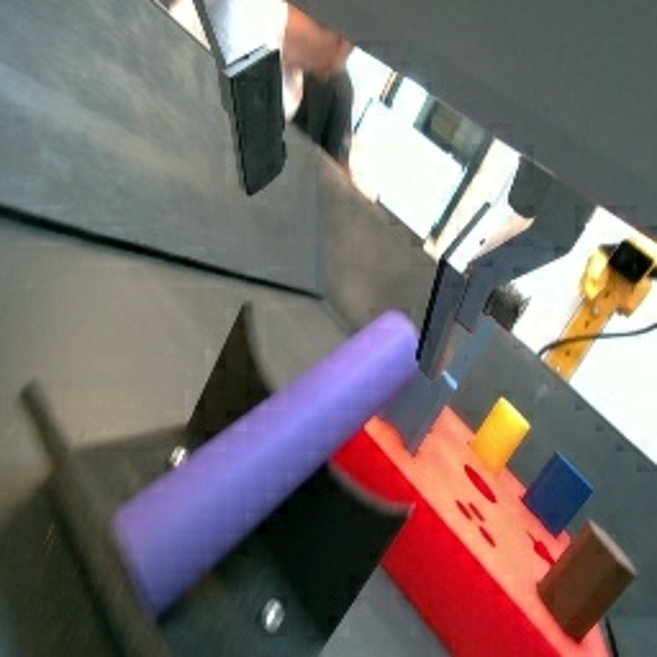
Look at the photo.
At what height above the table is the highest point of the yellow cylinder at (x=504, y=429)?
3.7 inches

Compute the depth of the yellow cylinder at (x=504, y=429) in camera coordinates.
15.6 inches

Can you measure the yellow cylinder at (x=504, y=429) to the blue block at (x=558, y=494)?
2.6 inches

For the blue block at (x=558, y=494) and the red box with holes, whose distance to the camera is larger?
the blue block

